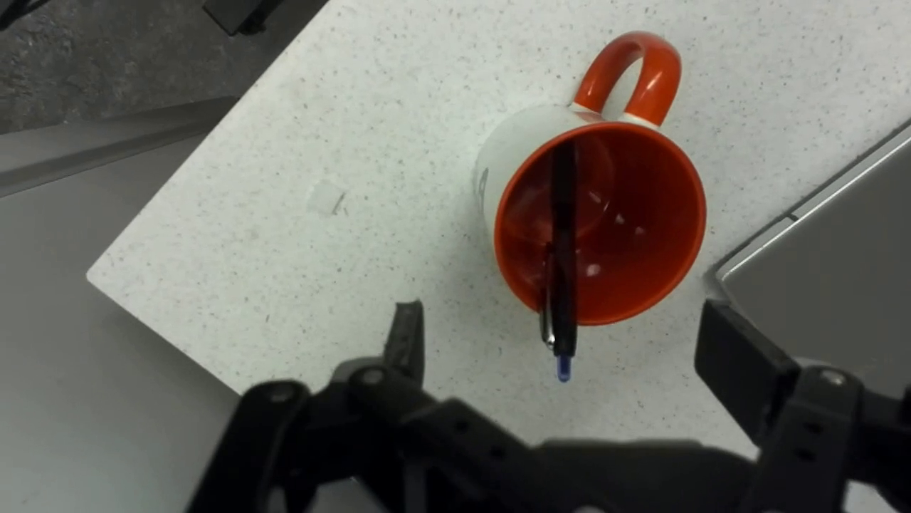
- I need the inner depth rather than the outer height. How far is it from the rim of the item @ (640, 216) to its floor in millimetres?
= 84
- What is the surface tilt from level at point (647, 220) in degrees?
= 85
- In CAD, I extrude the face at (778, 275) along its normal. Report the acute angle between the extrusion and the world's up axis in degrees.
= 2
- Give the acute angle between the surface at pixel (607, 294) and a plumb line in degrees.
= 1
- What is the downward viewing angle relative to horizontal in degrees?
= 71
